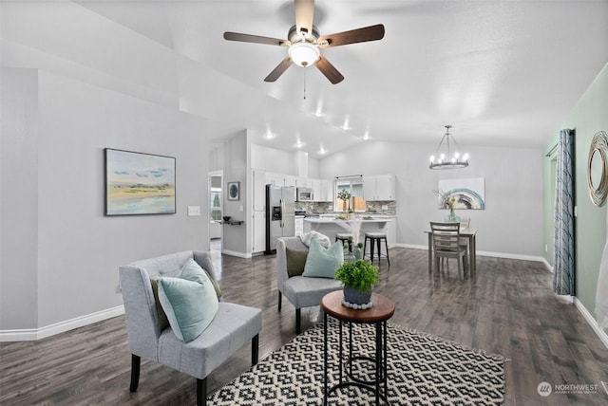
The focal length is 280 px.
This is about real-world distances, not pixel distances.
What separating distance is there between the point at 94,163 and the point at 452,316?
423 cm

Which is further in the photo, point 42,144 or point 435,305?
point 435,305

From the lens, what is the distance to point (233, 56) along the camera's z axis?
3.17 meters

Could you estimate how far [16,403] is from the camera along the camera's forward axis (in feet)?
5.84

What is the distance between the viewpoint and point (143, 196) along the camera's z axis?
11.2 feet

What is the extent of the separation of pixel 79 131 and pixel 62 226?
983 millimetres

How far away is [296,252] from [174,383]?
1.63m

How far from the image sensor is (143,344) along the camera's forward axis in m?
1.83

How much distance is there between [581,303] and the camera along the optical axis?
3.21 meters

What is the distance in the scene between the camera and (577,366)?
2.17 m

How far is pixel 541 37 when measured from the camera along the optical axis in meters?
2.14

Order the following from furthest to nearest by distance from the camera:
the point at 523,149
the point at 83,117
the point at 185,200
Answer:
1. the point at 523,149
2. the point at 185,200
3. the point at 83,117

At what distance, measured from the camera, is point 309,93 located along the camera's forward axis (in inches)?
170

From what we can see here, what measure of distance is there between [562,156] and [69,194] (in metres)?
5.65

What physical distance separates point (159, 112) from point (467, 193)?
6.77m

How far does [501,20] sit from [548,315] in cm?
310

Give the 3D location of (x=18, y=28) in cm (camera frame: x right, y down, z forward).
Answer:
(-267, -163, 265)

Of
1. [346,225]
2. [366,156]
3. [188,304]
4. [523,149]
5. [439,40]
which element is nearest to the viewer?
[188,304]

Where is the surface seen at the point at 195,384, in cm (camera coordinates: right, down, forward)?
(-76, 127, 197)

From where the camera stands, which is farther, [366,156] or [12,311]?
[366,156]

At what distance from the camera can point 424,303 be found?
3518 millimetres

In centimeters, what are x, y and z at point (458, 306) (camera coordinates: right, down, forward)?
(185, 125, 339)

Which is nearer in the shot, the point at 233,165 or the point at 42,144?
the point at 42,144
